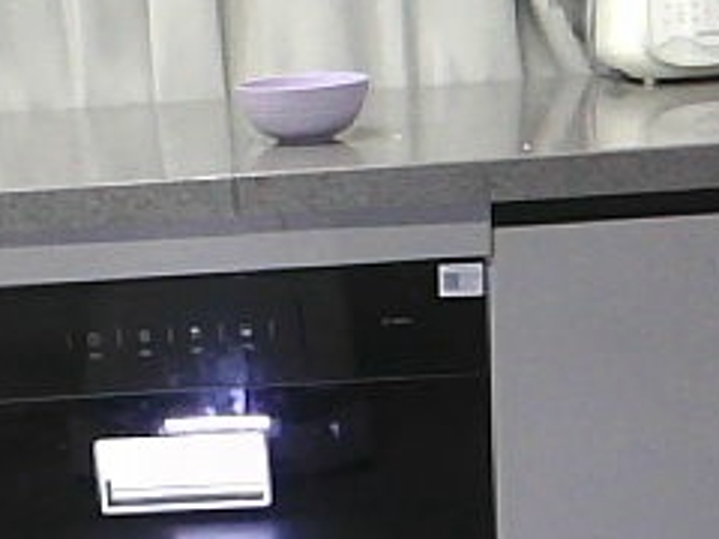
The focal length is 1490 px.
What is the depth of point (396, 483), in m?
1.411
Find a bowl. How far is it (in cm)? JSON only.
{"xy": [301, 106], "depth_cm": 142.0}
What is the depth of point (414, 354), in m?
1.369
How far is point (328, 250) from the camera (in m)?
1.339
